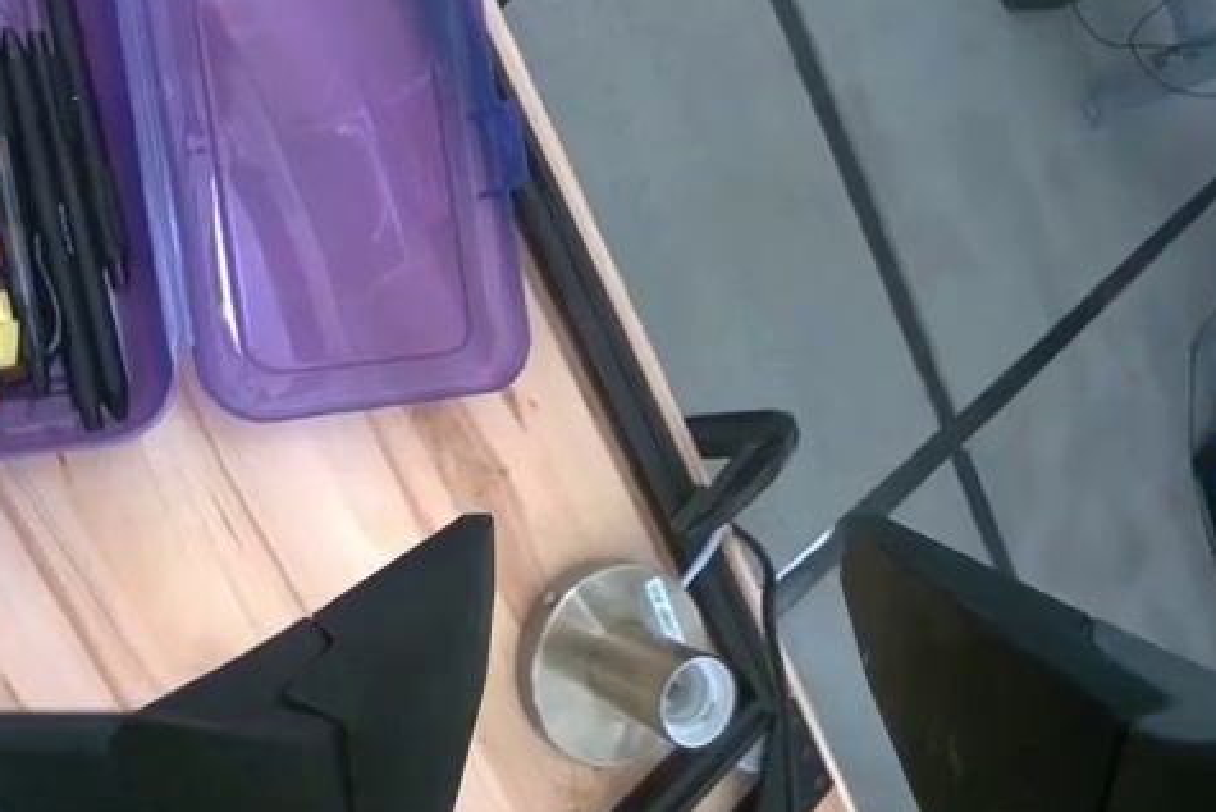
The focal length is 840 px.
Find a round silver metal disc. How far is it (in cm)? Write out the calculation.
Position in the image: (615, 667)
Edges: (530, 718), (691, 627)
Apparent size = sqrt((691 - 530)**2 + (718 - 627)**2) = 185 px
True size ~ 9.0 cm
Depth = focal length * true size / apparent size = 840 * 9.0 / 185 = 40.9 cm
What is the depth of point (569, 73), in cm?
147.2
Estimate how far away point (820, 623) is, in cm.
167.5
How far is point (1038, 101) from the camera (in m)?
2.33
